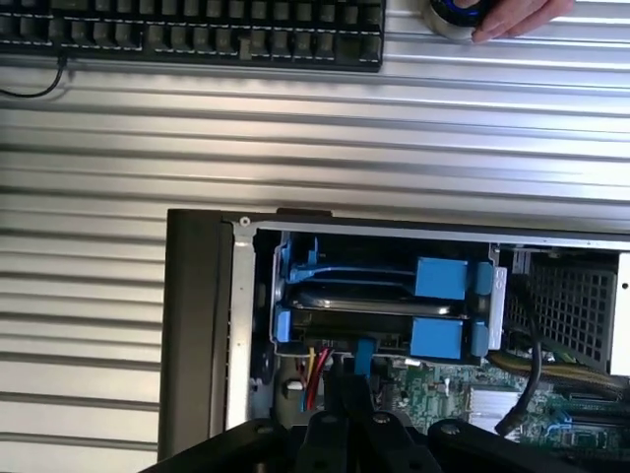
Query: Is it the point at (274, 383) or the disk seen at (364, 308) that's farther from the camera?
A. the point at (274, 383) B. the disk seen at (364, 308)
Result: A.
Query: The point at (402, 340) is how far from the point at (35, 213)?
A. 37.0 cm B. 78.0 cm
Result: A.
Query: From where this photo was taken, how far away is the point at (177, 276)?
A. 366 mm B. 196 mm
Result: B.
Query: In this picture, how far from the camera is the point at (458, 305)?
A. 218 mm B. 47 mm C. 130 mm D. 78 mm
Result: A.
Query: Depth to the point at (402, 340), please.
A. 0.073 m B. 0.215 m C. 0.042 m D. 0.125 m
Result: B.
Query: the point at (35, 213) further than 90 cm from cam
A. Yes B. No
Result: B.
